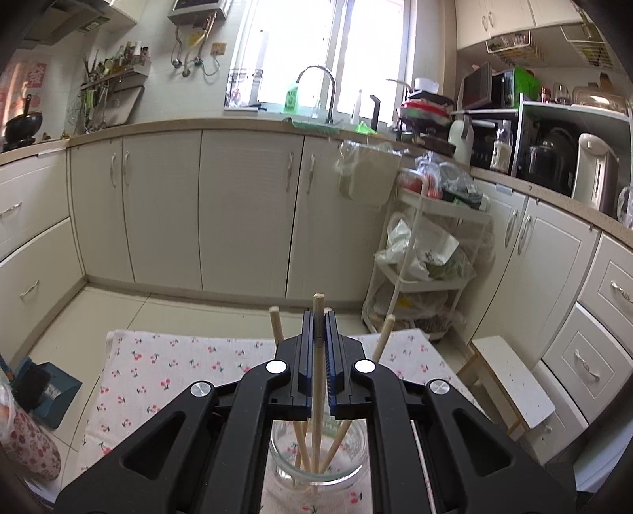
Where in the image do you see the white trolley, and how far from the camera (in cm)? (422,286), 79 cm
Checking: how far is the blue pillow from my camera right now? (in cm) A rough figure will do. not visible
